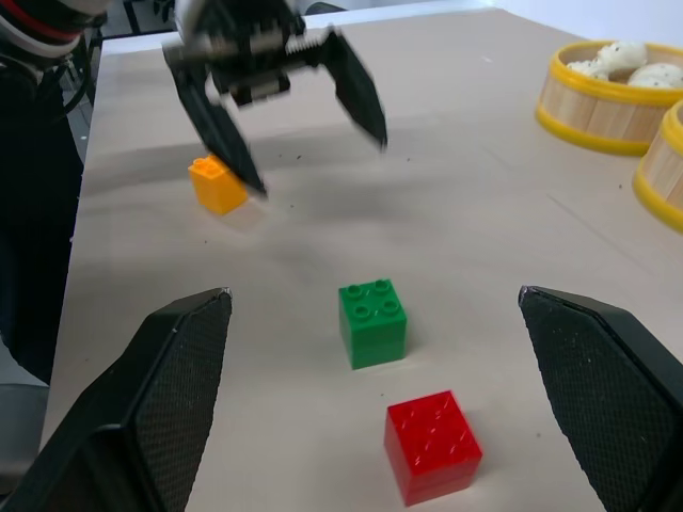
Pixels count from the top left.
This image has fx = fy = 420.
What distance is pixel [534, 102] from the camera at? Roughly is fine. 19 inches or so.
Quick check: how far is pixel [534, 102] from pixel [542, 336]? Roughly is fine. 18 inches
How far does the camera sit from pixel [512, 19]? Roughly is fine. It's about 29 inches away.
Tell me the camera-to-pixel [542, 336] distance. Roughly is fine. 4 inches from the camera.
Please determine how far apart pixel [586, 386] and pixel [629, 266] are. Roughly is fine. approx 10 inches
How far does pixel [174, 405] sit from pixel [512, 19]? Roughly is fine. Around 35 inches, point to point.
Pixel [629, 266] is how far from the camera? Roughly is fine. 11 inches.
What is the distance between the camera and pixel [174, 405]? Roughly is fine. I'd estimate 3 inches.
